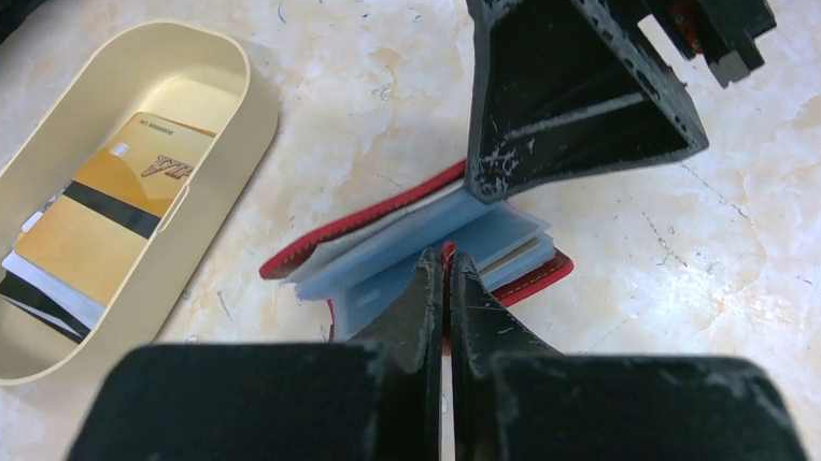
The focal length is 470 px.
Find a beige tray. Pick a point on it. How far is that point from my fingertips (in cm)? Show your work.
Where the fingertips would meet: at (448, 263), depth ≈ 14.9 cm
Beige tray: at (173, 71), depth ≈ 28.7 cm
Forward = object depth - fingertip depth = 28.7 - 14.9 = 13.8 cm
Right of the fingertips ≈ -17.1 cm
Down from the fingertips ≈ -10.1 cm
Distance = √(forward² + right² + down²) = √(13.8² + (-17.1)² + (-10.1)²) = 24.2 cm
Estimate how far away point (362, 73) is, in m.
0.282
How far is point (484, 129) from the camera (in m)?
0.141
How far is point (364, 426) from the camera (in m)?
0.031
